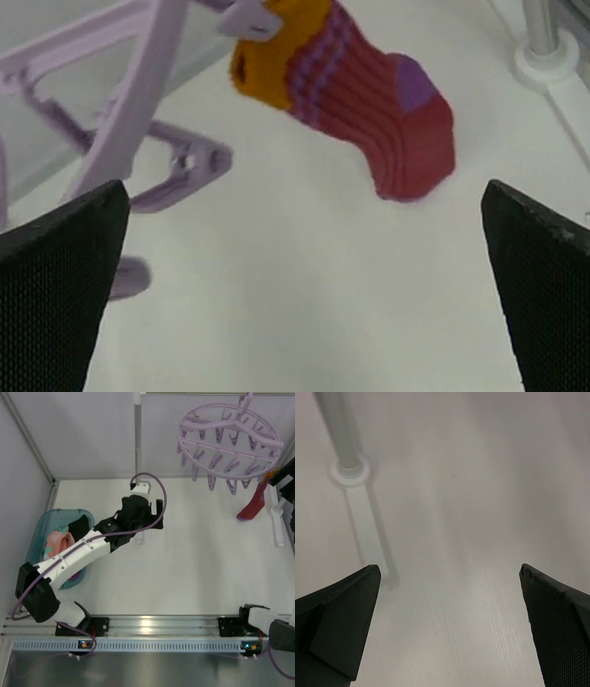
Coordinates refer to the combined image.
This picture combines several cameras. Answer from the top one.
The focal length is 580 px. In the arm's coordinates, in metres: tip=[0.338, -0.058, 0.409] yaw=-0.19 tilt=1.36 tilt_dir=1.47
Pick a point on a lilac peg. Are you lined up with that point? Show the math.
Lilac peg: pixel (246, 23)
Where the gripper would land if lowered straight down: (498, 338)
Offset right in the picture ≈ -0.043 m
Offset up in the picture ≈ 0.090 m
Picture right, in the arm's axes = (cos(yaw), sin(yaw)) = (cos(-0.19), sin(-0.19)) = (0.982, -0.189)
Picture up, in the arm's axes = (-sin(yaw), cos(yaw)) = (0.189, 0.982)
Move = offset right * picture right + offset up * picture up = -0.043 * (0.982, -0.189) + 0.090 * (0.189, 0.982) = (-0.025, 0.097) m
Target = tip + move = (0.338, -0.058) + (-0.025, 0.097) = (0.313, 0.039) m
Length of the move = sqrt((-0.025)^2 + 0.097^2) = 0.100 m
Lined up (within 0.02 m)? 0.100 >= 0.02, so no
